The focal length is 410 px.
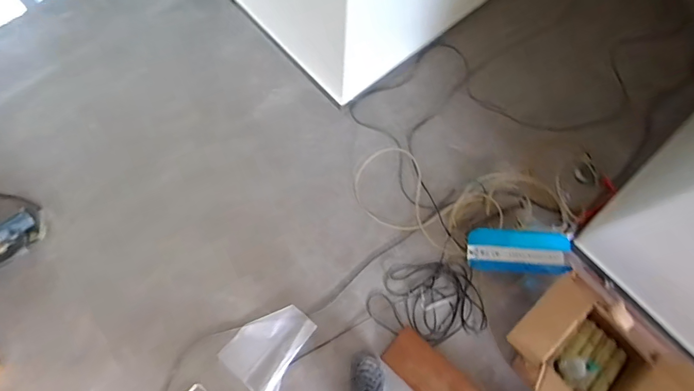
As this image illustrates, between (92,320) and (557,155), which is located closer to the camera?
(92,320)

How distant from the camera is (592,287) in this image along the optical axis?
4.799 ft

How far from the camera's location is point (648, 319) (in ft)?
4.451

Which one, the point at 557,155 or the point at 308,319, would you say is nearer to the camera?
the point at 308,319

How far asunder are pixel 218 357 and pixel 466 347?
0.864 meters

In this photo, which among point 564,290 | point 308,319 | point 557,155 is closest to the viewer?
point 564,290

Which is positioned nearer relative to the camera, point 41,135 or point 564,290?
point 564,290

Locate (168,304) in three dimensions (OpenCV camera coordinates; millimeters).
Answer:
(-648, 397, 1493)

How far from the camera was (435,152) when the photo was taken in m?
1.737

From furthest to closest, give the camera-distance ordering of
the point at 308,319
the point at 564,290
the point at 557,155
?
the point at 557,155, the point at 308,319, the point at 564,290

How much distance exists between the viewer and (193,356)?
4.674ft

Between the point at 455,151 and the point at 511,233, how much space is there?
1.416ft

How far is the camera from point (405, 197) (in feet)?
5.406

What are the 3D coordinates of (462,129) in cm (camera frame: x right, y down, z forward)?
(48.4, -27.6, 172.5)

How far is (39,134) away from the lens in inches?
66.95

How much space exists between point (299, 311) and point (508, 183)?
974 millimetres

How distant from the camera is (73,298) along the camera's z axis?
57.66 inches

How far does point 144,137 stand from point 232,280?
29.15 inches

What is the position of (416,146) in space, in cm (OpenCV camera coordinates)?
(29.8, -21.0, 175.1)

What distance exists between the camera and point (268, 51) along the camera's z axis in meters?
1.795

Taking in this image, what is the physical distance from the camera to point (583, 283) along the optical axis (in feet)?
4.863

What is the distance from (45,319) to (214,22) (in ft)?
4.574

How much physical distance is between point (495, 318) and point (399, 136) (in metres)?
0.811
